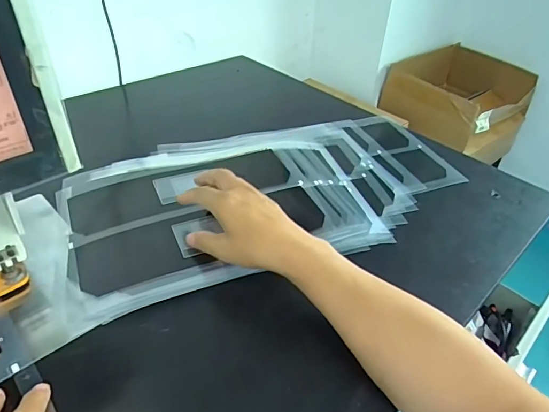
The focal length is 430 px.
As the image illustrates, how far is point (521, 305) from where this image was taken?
55.5cm

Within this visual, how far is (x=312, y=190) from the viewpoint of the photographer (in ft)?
1.732

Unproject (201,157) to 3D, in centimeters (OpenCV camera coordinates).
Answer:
(-9.7, -6.5, 58.0)

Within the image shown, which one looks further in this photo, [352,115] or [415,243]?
[352,115]

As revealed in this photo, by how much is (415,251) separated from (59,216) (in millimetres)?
401

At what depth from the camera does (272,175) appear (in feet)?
1.817

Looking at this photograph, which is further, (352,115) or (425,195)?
(352,115)

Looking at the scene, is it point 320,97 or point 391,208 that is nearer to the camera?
point 391,208

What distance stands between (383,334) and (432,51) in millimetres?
1716

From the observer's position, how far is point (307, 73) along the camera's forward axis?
1.635m

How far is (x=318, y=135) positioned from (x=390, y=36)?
3.012ft

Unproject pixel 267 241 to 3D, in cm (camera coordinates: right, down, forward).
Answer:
(-0.5, 3.0, 37.3)

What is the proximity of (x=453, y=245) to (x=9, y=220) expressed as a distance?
44.4cm

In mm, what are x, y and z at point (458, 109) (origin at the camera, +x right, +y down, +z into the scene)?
(613, -320, 1390)

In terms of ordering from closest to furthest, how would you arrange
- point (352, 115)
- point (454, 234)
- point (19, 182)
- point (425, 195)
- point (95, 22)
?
1. point (19, 182)
2. point (454, 234)
3. point (425, 195)
4. point (352, 115)
5. point (95, 22)

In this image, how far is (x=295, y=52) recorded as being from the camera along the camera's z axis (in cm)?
162.7

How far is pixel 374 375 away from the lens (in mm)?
334

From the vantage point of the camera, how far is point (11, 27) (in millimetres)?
258

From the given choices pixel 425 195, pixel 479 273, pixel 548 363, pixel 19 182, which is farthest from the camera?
pixel 548 363

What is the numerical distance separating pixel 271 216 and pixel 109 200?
49.2 cm

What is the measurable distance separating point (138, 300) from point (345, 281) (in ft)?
0.629

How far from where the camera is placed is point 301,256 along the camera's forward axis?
36.1 cm

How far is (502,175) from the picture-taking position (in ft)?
1.977
